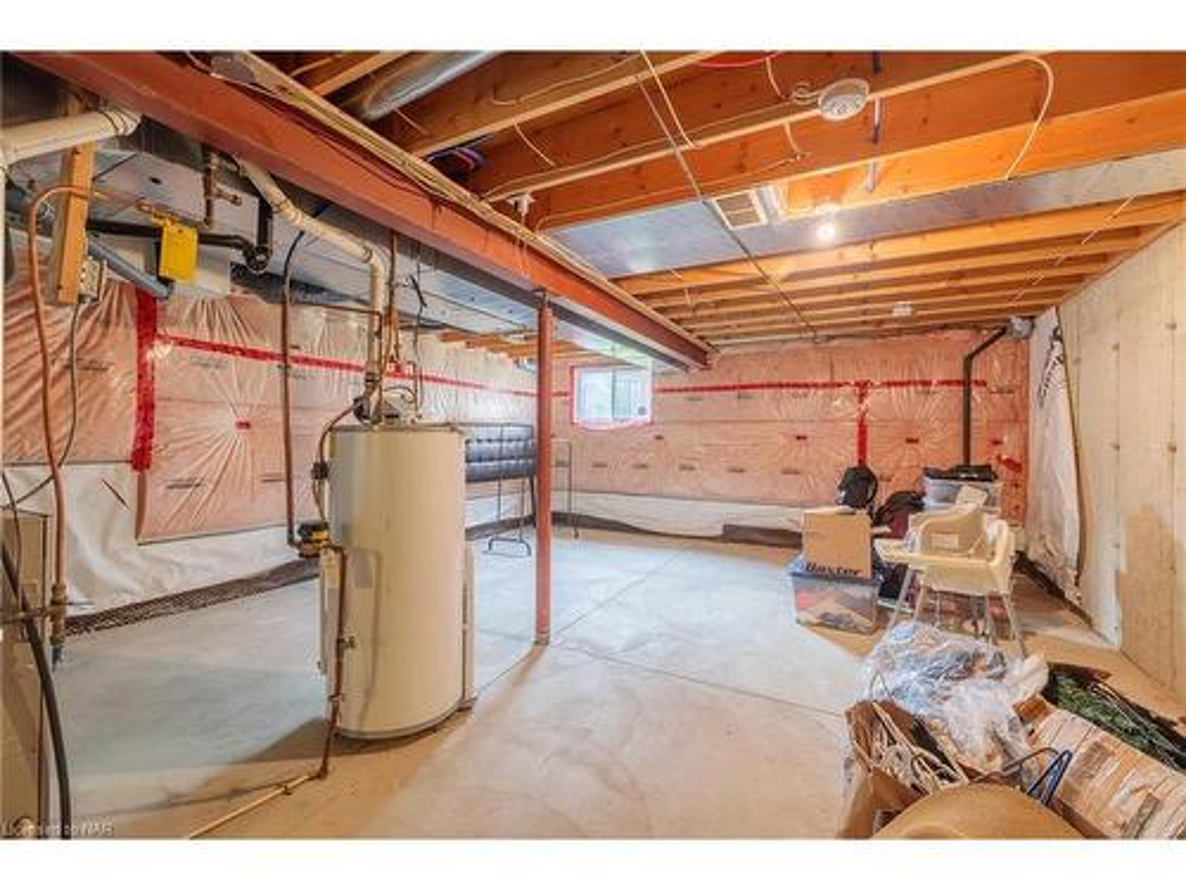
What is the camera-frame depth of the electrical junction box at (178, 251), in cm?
162.5
